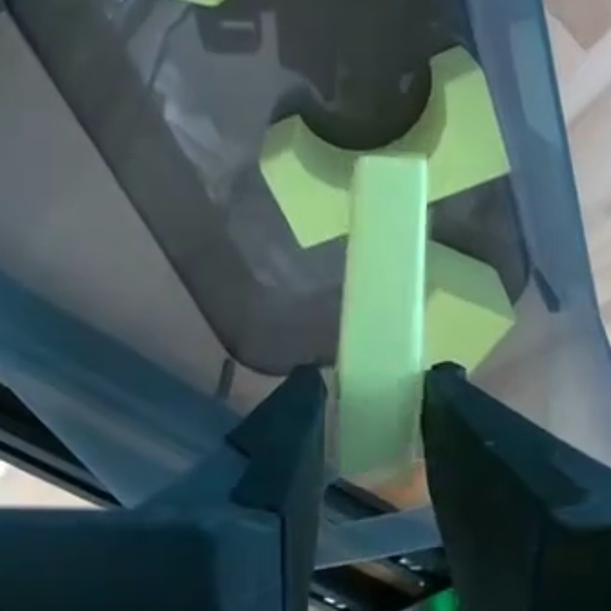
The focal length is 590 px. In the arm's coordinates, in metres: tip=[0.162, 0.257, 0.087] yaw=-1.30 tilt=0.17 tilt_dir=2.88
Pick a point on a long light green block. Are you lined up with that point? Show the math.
Long light green block: at (378, 309)
Spot straight below the gripper: (369, 397)
Gap right in the picture ≈ 0.001 m
Gap up in the picture ≈ 0.018 m
Picture right, in the arm's axes = (cos(yaw), sin(yaw)) = (cos(-1.30), sin(-1.30)) = (0.267, -0.964)
Picture up, in the arm's axes = (-sin(yaw), cos(yaw)) = (0.964, 0.267)
Move = gap right × picture right + gap up × picture up = 0.001 × (0.267, -0.964) + 0.018 × (0.964, 0.267) = (0.018, 0.004) m
Target = tip + move = (0.162, 0.257) + (0.018, 0.004) = (0.180, 0.261) m
Distance to move = √(0.018² + 0.004²) = 0.018 m
Lined up (within 0.02 m)? 0.018 < 0.02, so yes
